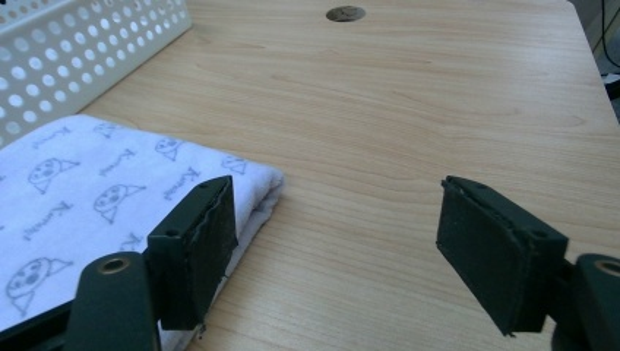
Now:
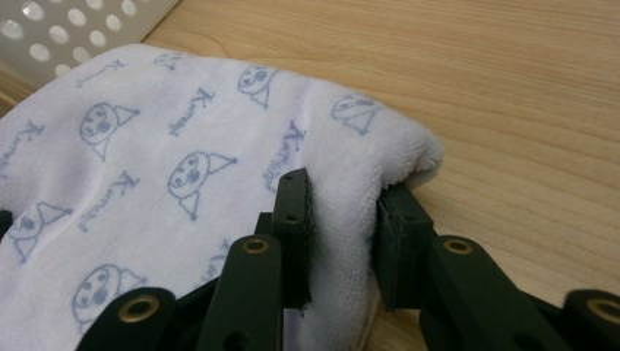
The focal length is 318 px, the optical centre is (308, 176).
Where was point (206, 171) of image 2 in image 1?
[124, 195]
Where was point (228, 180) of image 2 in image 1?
[137, 200]
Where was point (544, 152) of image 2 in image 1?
[328, 178]
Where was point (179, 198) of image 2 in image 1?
[101, 212]
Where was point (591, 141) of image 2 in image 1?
[350, 171]
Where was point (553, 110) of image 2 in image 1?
[334, 157]
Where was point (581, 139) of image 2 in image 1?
[345, 171]
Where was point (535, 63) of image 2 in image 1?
[328, 135]
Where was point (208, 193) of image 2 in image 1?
[123, 207]
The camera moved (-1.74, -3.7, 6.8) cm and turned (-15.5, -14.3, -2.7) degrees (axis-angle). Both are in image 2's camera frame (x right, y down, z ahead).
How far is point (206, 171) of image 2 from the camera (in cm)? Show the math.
Same point in image 1: (124, 195)
Lens distortion: small
Without the rotation = (124, 195) rotated by (15.5, 14.3, 2.7) degrees = (217, 104)
Shift in y = 104 - 171 = -67 px
Pixels from centre = 104 - 176 = -72 px
Depth = (focal length × move down - pixels from centre × move ahead) / shift = (318 × (-3.7) - (-72) × 6.8) / (-67) = (-1176.6 - (-489.6)) / (-67) = -687 / (-67) = 10.3 cm
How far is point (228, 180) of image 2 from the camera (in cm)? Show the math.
Same point in image 1: (137, 200)
Lens distortion: small
Without the rotation = (137, 200) rotated by (15.5, 14.3, 2.7) degrees = (228, 109)
Shift in y = 109 - 180 = -71 px
Pixels from centre = 109 - 176 = -67 px
Depth = (focal length × move down - pixels from centre × move ahead) / shift = (318 × (-3.7) - (-67) × 6.8) / (-71) = (-1176.6 - (-455.6)) / (-71) = -721 / (-71) = 10.2 cm
